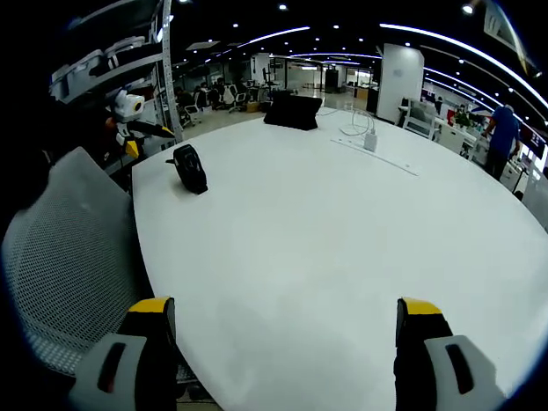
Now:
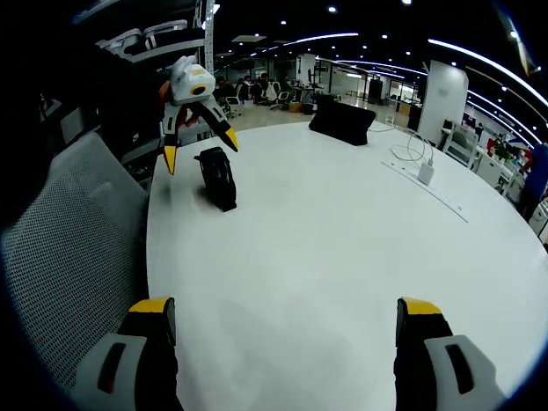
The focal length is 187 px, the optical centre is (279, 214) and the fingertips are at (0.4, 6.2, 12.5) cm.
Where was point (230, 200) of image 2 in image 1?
[202, 184]
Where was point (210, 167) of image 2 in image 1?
[183, 160]
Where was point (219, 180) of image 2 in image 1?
[191, 170]
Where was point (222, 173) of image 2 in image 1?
[193, 163]
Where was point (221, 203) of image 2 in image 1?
[196, 189]
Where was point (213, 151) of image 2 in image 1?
[183, 148]
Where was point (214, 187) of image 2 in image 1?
[187, 176]
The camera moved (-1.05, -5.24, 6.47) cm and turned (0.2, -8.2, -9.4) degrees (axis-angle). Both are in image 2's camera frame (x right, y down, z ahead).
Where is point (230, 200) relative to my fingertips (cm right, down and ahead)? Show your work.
In image 1: (202, 184)
Lens distortion: too large to triangulate
Estimated depth ≈ 29.5 cm
Right of the camera ≈ -7.9 cm
Down from the camera ≈ -2.2 cm
Offset = (right, down, depth) − fingertips = (-7.9, -2.2, 29.5) − (0.4, 6.2, 12.5) = (-8.3, -8.4, 17.0) cm
Between the fingers? no
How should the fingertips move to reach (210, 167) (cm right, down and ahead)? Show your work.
In image 1: (183, 160)
Lens distortion: too large to triangulate
Estimated depth ≈ 27.0 cm
Right of the camera ≈ -10.7 cm
Down from the camera ≈ -7.2 cm
Offset = (right, down, depth) − fingertips = (-10.7, -7.2, 27.0) − (0.4, 6.2, 12.5) = (-11.1, -13.4, 14.5) cm
Between the fingers? no
